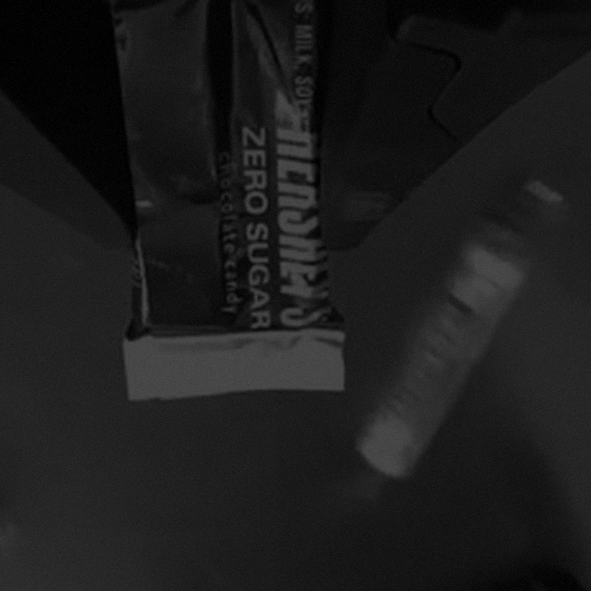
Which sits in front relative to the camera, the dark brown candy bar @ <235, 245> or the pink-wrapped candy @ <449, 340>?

dark brown candy bar

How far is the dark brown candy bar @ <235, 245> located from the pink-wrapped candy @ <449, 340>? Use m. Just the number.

0.096

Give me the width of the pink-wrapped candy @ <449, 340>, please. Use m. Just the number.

0.018

